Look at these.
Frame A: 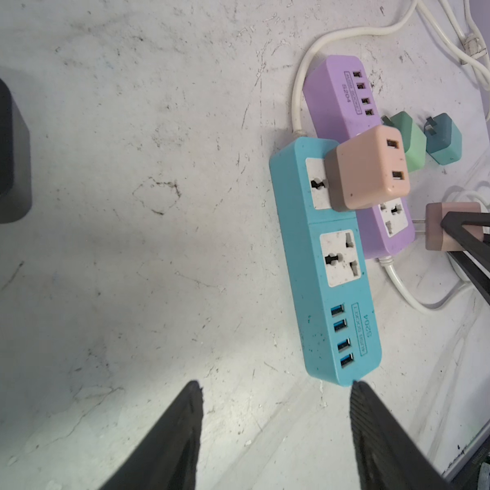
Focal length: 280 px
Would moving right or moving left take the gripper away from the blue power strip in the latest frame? left
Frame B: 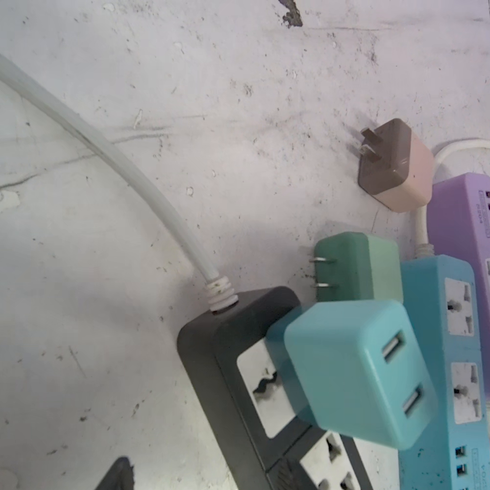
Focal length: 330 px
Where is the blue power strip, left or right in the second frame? right
